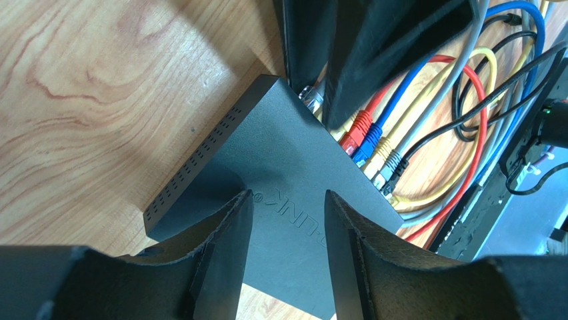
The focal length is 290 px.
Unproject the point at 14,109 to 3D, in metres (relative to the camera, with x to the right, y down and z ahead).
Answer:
(-0.110, -0.021, 0.114)

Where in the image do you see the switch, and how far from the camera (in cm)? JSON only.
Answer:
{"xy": [280, 153], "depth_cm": 15.3}

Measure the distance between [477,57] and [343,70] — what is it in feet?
0.790

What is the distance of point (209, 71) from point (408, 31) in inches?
3.82

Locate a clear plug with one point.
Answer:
[309, 97]

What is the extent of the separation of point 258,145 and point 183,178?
0.041 metres

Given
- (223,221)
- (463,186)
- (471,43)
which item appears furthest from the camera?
(463,186)

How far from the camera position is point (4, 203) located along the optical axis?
121 millimetres

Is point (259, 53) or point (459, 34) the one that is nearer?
point (459, 34)

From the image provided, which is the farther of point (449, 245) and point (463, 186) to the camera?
point (449, 245)

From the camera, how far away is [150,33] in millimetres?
132

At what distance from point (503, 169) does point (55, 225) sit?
49.9cm

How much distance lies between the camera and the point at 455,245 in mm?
398

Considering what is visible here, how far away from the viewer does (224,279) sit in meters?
0.088

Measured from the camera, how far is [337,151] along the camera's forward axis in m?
0.171

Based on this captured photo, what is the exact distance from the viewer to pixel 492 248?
1.599 feet

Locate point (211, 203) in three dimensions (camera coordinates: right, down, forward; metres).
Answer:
(-0.038, 0.020, 0.143)

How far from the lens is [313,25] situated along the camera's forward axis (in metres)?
0.145

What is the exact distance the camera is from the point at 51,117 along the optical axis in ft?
0.396
